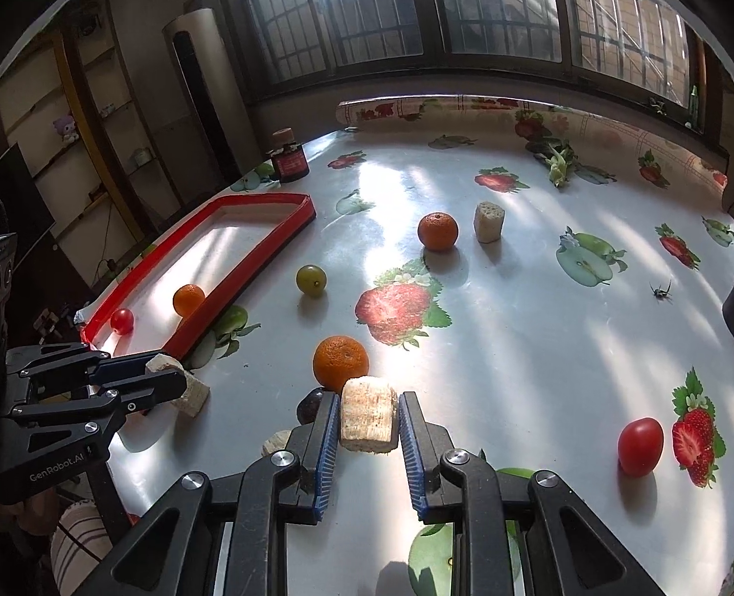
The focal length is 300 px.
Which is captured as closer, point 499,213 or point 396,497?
point 396,497

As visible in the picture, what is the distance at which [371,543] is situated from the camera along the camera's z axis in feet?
0.384

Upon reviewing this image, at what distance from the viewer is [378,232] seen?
0.310 metres

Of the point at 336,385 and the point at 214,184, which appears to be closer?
the point at 336,385

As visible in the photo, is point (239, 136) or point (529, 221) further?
point (239, 136)

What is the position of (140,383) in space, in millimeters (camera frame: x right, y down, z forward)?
(-125, 44, 126)

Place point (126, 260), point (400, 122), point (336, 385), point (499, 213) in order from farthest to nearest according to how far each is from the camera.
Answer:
point (126, 260), point (400, 122), point (499, 213), point (336, 385)

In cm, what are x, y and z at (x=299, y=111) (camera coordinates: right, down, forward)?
(-42.5, -120.8, 163.7)

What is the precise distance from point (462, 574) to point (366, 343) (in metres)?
0.178

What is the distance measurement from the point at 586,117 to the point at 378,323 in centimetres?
56.2

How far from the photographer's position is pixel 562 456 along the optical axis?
12.7 centimetres

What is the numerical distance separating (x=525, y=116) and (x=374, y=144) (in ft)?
1.028

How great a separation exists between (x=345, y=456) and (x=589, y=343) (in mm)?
184

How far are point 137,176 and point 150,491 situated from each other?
2.154 meters

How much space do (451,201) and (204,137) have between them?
200.5 cm

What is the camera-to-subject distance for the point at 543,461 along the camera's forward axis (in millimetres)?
129

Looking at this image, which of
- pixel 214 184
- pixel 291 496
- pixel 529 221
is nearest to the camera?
pixel 291 496

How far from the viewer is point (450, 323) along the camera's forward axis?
0.688 feet

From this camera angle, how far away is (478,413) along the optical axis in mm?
160

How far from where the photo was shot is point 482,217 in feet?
0.822

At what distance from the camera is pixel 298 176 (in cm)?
48.2

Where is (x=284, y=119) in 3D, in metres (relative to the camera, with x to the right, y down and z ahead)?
(-0.553, -1.226, 1.742)

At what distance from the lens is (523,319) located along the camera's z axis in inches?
7.85
